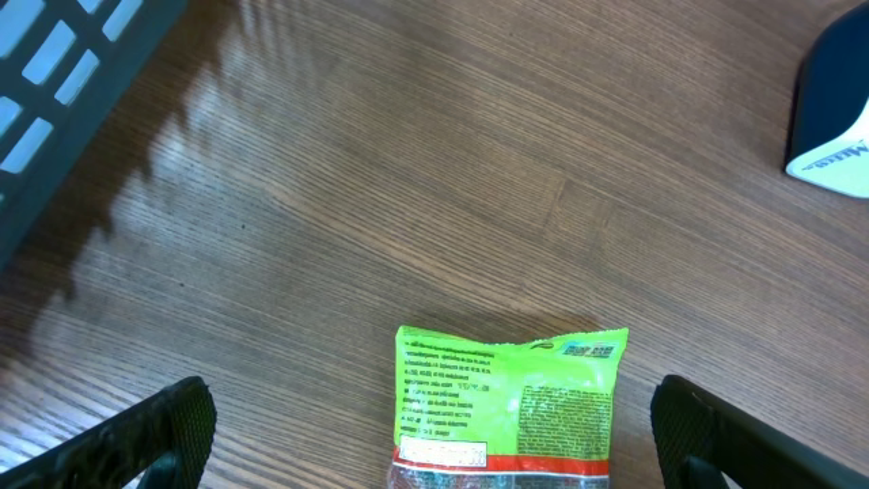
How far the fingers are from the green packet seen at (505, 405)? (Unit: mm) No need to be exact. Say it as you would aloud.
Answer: One hundred sixty-one millimetres.
